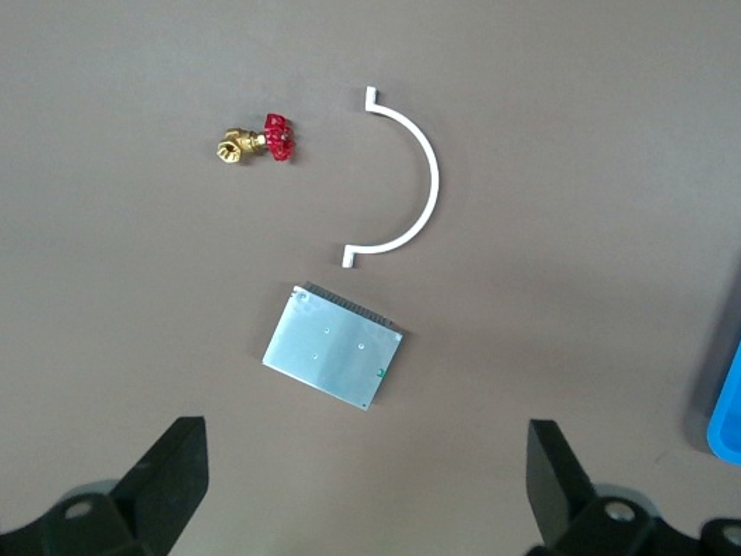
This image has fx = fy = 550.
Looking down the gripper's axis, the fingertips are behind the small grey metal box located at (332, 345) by 16.9 inches.
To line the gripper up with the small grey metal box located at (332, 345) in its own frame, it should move 2.6 inches to the left and 3.5 inches down.
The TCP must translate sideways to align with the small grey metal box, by 2.6 inches to the left.
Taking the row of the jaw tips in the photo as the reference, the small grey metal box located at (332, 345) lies above it.
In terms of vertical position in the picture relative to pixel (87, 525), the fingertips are further up.
